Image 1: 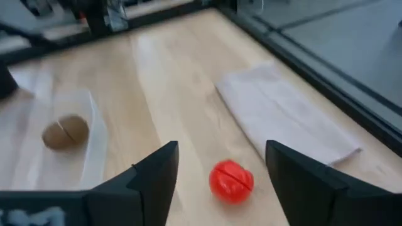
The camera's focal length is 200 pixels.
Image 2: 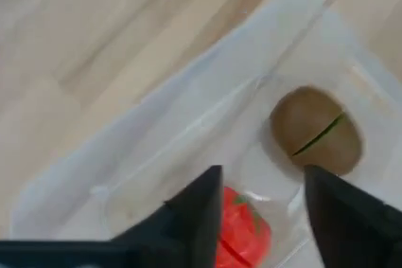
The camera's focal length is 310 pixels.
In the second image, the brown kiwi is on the right.
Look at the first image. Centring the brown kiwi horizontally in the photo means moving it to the right.
